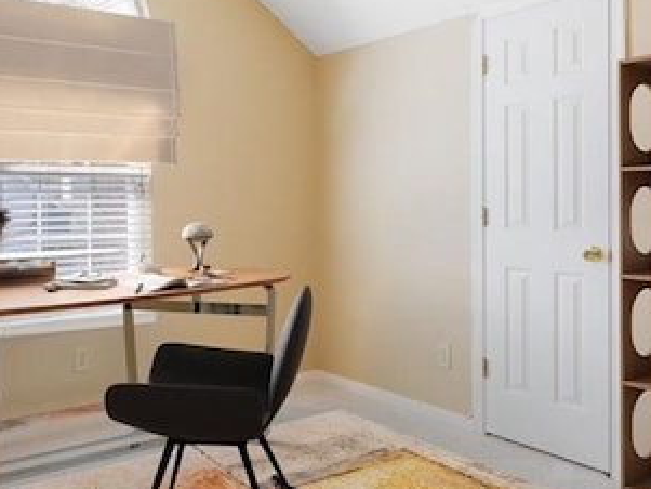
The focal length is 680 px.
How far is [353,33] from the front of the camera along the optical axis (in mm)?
4215

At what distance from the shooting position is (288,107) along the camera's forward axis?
14.9ft

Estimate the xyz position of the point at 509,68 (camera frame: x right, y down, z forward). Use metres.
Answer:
(0.91, -0.89, 3.45)

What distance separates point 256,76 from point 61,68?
1.30 metres

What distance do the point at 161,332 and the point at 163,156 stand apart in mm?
1041

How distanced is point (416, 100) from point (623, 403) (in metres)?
1.97

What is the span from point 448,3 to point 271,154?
149 centimetres

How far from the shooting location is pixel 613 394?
3.16 meters

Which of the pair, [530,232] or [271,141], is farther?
[271,141]

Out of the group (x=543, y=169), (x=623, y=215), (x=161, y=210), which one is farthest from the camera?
(x=161, y=210)

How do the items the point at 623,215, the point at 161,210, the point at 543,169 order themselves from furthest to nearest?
the point at 161,210
the point at 543,169
the point at 623,215

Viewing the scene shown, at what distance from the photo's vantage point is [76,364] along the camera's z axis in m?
3.72

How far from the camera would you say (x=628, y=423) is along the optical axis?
107 inches

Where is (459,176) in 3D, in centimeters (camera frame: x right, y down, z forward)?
(72, -38, 375)

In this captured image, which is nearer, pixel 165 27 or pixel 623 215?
pixel 623 215

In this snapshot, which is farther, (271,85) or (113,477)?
(271,85)

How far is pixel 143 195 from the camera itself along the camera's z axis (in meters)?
3.97

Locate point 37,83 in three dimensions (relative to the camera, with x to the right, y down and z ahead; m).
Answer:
(-1.52, -0.85, 3.43)

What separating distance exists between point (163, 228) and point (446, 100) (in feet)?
5.87

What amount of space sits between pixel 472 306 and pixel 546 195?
28.9 inches

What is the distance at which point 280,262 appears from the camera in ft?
14.8

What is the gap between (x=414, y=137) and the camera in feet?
13.1

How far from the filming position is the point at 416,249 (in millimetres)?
4034
